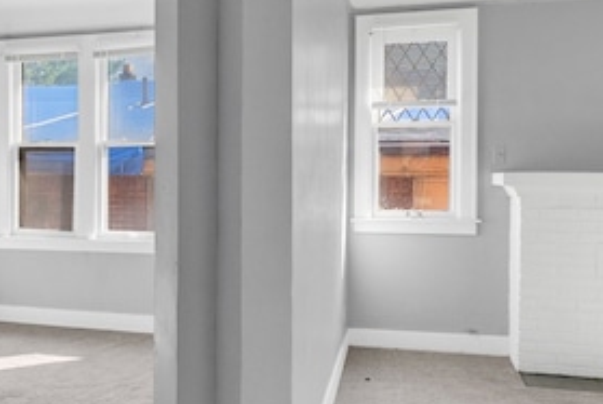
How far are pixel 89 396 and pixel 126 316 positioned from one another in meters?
1.47

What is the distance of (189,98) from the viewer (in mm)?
1207

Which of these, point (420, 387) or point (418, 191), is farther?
point (418, 191)

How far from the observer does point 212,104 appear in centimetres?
125

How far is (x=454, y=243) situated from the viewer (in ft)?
14.7

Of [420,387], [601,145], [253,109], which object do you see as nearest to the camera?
[253,109]

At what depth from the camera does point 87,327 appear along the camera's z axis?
4698 millimetres

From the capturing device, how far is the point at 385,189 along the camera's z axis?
15.1ft

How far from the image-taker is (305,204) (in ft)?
6.86

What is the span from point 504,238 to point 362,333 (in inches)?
46.0

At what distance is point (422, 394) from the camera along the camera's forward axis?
353 centimetres

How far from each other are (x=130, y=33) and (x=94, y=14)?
0.31 m

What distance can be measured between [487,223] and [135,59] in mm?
2859

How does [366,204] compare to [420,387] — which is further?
[366,204]

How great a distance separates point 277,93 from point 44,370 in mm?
2971

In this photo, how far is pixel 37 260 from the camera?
4.76 metres

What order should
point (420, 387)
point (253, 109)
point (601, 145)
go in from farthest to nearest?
point (601, 145), point (420, 387), point (253, 109)

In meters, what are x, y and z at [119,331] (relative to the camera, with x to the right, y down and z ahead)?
(-1.42, 1.00, 4.65)

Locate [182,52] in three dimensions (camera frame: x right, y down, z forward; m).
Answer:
(-0.24, -0.30, 1.19)

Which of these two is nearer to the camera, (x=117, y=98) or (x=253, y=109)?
(x=253, y=109)

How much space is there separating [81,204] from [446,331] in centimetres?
287

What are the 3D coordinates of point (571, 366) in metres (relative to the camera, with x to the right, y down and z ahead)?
(1.58, 0.98, 4.03)

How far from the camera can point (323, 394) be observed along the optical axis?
2.86m
